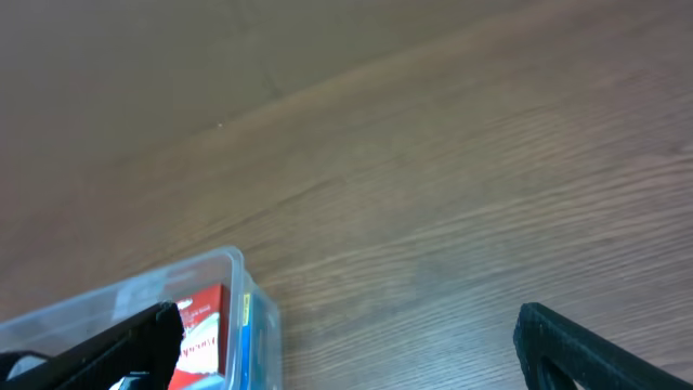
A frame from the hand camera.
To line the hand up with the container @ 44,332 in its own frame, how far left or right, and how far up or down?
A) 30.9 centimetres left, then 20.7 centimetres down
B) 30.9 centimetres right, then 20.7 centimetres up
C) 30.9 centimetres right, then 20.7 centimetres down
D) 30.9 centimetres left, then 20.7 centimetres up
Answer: A
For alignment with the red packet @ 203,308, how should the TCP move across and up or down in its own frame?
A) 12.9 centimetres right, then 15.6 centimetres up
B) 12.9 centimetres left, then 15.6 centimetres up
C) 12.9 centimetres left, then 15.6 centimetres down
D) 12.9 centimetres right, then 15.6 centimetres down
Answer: C
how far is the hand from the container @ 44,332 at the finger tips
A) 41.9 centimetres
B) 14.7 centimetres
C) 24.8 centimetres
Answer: A
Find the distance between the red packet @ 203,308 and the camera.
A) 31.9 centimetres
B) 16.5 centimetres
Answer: A
